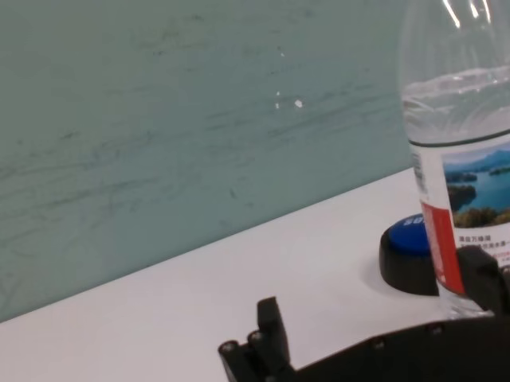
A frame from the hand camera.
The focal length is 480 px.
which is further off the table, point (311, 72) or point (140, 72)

point (140, 72)

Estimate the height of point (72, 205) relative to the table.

about 9.3 cm

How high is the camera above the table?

about 19.8 cm

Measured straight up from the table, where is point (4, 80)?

about 22.7 cm

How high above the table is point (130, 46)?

about 22.8 cm

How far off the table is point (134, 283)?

about 0.0 cm

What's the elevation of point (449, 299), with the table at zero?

about 3.0 cm

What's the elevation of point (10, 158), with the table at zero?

about 15.7 cm

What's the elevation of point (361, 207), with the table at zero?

about 0.0 cm

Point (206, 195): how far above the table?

about 5.5 cm

